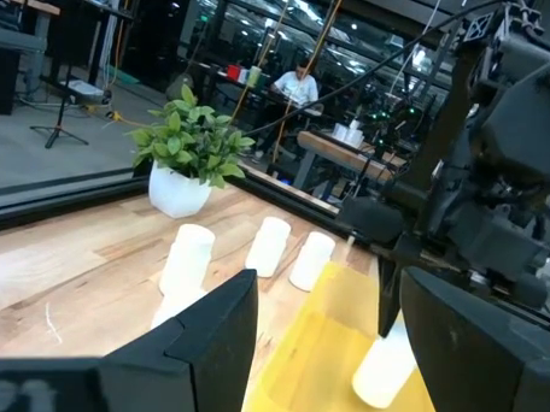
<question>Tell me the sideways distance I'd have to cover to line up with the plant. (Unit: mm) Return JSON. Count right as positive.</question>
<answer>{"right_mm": -151}</answer>
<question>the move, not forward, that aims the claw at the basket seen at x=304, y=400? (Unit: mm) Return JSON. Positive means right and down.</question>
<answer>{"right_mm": -5, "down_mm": 205}</answer>
